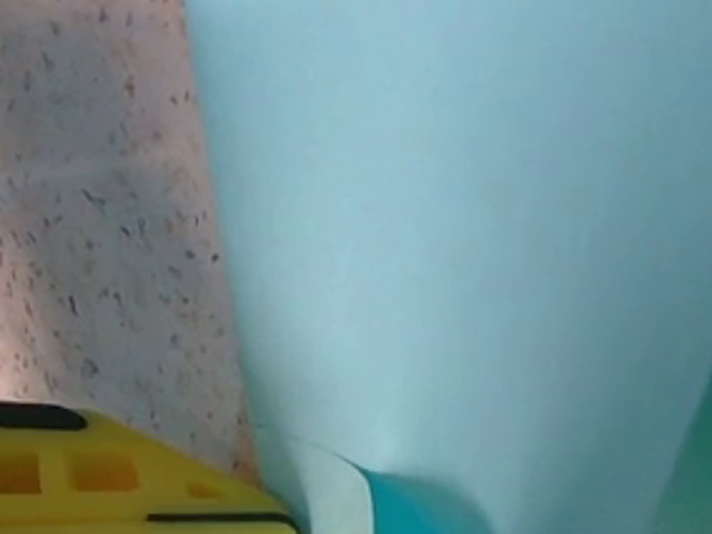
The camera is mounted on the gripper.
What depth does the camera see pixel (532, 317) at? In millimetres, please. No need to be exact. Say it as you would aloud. One hundred one millimetres.
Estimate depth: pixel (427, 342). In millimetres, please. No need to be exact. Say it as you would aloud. One hundred fifteen millimetres.
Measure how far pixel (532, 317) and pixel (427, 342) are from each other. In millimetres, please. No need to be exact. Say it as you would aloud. Seventeen millimetres.
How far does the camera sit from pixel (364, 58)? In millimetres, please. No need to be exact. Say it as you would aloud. One hundred eleven millimetres.
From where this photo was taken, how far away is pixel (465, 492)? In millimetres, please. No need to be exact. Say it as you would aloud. One hundred fourteen millimetres.
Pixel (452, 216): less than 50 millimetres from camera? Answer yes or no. No.
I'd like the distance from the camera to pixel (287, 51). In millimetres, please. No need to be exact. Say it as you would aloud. One hundred twenty-one millimetres.
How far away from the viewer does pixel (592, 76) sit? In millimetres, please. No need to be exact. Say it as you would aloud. Ninety millimetres.
